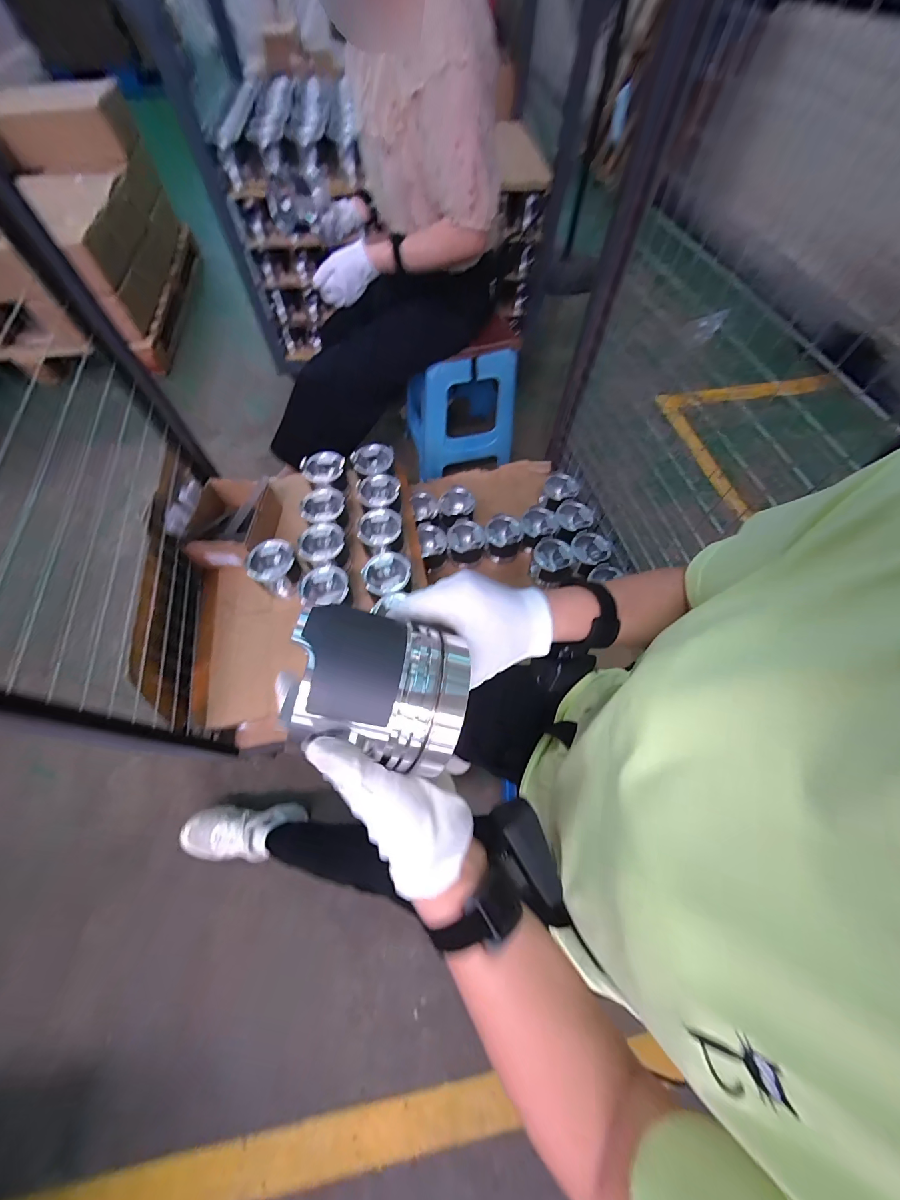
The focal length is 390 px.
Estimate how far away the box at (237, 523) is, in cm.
89.7
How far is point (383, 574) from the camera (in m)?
0.790
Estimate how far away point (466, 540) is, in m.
0.974
